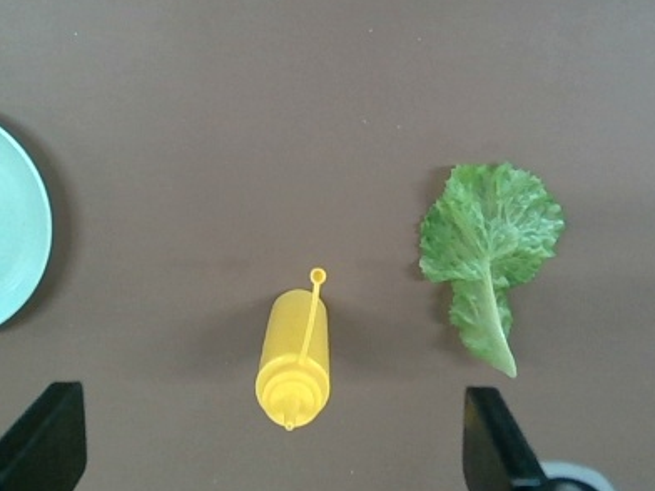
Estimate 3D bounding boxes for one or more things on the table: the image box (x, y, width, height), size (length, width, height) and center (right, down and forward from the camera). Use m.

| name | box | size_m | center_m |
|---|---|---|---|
| yellow squeeze bottle | [256, 269, 75, 162] | [0.061, 0.046, 0.154] | [-0.018, 0.065, 0.486] |
| green lettuce leaf | [419, 164, 146, 213] | [0.149, 0.106, 0.039] | [0.129, 0.008, 0.534] |

